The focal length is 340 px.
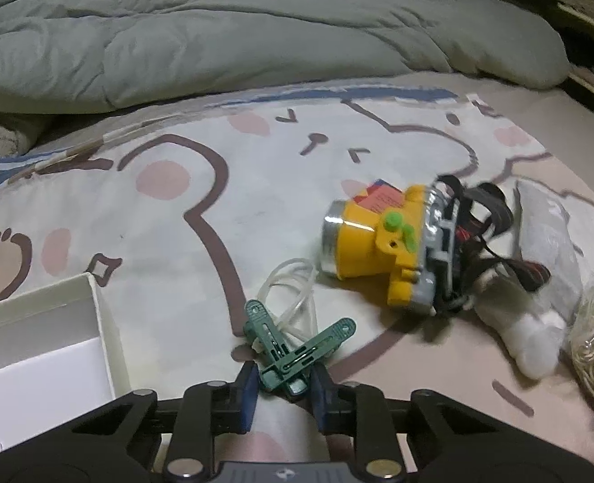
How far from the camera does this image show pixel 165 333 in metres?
0.178

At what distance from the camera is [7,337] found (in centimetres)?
13.6

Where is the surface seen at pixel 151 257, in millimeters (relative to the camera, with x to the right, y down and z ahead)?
(-99, 9, 215)

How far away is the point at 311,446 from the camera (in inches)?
5.27

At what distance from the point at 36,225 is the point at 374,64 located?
1.902 ft

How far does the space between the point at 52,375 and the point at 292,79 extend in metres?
0.515

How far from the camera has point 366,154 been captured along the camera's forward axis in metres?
0.314

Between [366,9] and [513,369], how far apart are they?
64.1 centimetres

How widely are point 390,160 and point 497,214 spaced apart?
0.504ft

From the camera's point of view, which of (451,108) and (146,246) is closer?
(146,246)

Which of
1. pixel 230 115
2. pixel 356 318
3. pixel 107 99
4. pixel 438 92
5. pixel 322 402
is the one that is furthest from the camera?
pixel 438 92

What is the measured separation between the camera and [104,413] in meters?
0.073

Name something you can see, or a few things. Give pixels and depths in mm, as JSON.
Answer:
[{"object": "green clips", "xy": [294, 356], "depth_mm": 143}, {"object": "white box", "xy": [15, 346], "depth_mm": 141}, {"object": "yellow headlamp", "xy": [380, 246], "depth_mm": 178}, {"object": "grey quilt", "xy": [195, 34], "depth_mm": 432}, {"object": "bed sheet", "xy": [177, 233], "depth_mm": 229}]

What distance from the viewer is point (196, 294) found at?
198 millimetres

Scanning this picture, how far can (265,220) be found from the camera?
9.57 inches

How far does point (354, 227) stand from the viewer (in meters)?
0.188

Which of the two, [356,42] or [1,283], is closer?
[1,283]

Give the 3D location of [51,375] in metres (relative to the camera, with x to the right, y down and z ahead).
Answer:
(-0.144, 0.073, 0.146)
